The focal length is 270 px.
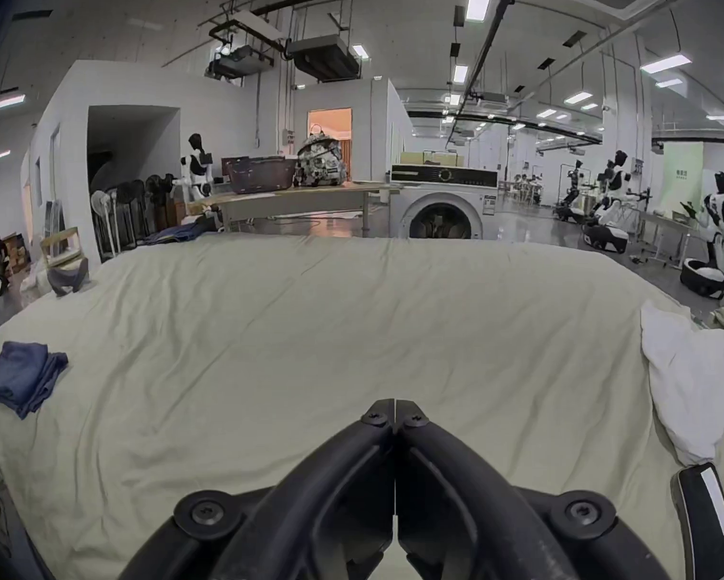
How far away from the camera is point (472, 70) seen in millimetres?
5389

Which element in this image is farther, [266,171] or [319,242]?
[266,171]

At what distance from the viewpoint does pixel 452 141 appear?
642.4cm

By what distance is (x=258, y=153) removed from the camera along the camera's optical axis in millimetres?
5593

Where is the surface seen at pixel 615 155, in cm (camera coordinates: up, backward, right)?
(199.0, -241.3, 365.3)

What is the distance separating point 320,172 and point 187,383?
118.4 centimetres

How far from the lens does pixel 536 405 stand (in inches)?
9.98

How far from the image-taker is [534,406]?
25.3cm

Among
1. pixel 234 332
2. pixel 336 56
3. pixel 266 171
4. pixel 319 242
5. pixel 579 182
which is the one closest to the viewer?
pixel 234 332

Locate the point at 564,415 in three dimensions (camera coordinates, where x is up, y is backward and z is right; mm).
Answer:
(-148, -230, 227)

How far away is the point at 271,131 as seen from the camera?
17.581 ft

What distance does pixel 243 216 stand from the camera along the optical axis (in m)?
1.173

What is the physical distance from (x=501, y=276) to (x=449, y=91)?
7.957 metres

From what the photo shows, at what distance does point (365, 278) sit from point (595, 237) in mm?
4113

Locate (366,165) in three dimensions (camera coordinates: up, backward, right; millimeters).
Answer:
(2912, -5960, 45)

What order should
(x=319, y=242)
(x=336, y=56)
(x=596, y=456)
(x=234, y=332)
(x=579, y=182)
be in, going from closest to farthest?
1. (x=596, y=456)
2. (x=234, y=332)
3. (x=319, y=242)
4. (x=336, y=56)
5. (x=579, y=182)

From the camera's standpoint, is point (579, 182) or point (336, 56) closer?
point (336, 56)

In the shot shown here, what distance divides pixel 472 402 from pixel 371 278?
378mm

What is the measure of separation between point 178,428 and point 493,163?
309.54 inches

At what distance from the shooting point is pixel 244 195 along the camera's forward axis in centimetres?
105.9

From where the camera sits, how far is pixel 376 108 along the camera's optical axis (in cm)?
535.9

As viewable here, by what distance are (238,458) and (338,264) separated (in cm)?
52.9
